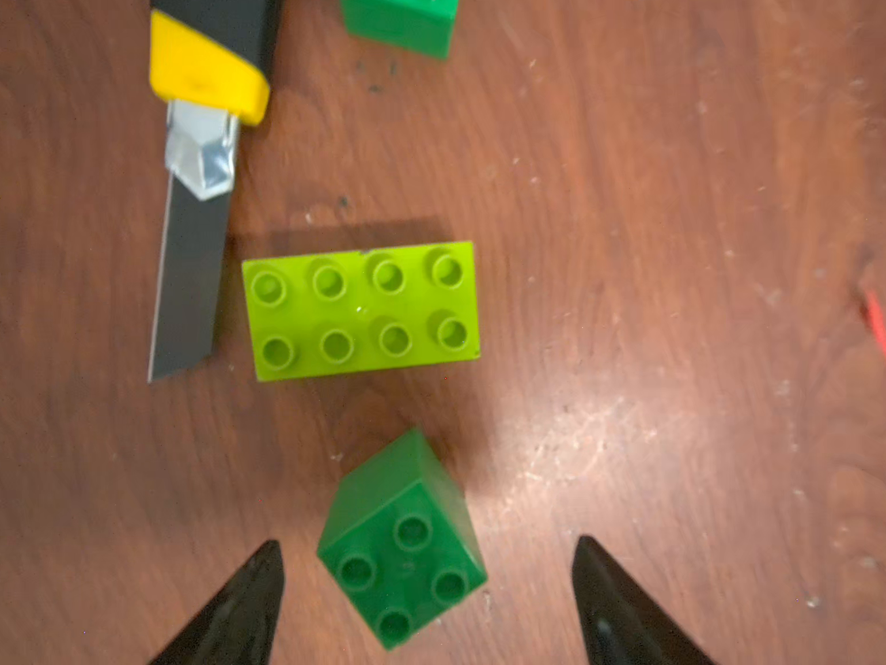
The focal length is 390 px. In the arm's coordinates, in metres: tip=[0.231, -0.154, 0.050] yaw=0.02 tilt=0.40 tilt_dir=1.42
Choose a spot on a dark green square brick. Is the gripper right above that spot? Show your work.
Dark green square brick: pixel (401, 566)
Going straight down, the gripper lands at: (432, 549)
Offset right in the image ≈ -0.007 m
Offset up in the image ≈ -0.004 m
Image right, in the arm's axes = (cos(yaw), sin(yaw)) = (cos(0.02), sin(0.02)) = (1.000, 0.020)
Image up, in the arm's axes = (-sin(yaw), cos(yaw)) = (-0.020, 1.000)
Move = offset right · image right + offset up · image up = -0.007 · (1.000, 0.020) + (-0.004) · (-0.020, 1.000) = (-0.007, -0.004) m
Target = tip + move = (0.231, -0.154) + (-0.007, -0.004) = (0.224, -0.158) m
Distance to move = √((-0.007)² + (-0.004)²) = 0.008 m
Lined up (within 0.02 m)? 0.008 < 0.02, so yes
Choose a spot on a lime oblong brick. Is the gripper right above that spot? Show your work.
Lime oblong brick: pixel (363, 312)
Going straight down, the gripper lands at: (432, 549)
Offset right in the image ≈ -0.018 m
Offset up in the image ≈ 0.053 m
Image right, in the arm's axes = (cos(yaw), sin(yaw)) = (cos(0.02), sin(0.02)) = (1.000, 0.020)
Image up, in the arm's axes = (-sin(yaw), cos(yaw)) = (-0.020, 1.000)
Move = offset right · image right + offset up · image up = -0.018 · (1.000, 0.020) + 0.053 · (-0.020, 1.000) = (-0.019, 0.053) m
Target = tip + move = (0.231, -0.154) + (-0.019, 0.053) = (0.212, -0.101) m
Distance to move = √((-0.019)² + 0.053²) = 0.056 m
Lined up (within 0.02 m)? 0.056 ≥ 0.02, so no
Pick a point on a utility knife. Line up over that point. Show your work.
Utility knife: pixel (209, 45)
Going straight down, the gripper lands at: (432, 549)
Offset right in the image ≈ -0.058 m
Offset up in the image ≈ 0.121 m
Image right, in the arm's axes = (cos(yaw), sin(yaw)) = (cos(0.02), sin(0.02)) = (1.000, 0.020)
Image up, in the arm's axes = (-sin(yaw), cos(yaw)) = (-0.020, 1.000)
Move = offset right · image right + offset up · image up = -0.058 · (1.000, 0.020) + 0.121 · (-0.020, 1.000) = (-0.060, 0.120) m
Target = tip + move = (0.231, -0.154) + (-0.060, 0.120) = (0.171, -0.034) m
Distance to move = √((-0.060)² + 0.120²) = 0.134 m
Lined up to begin with (within 0.02 m)? 0.134 ≥ 0.02, so no
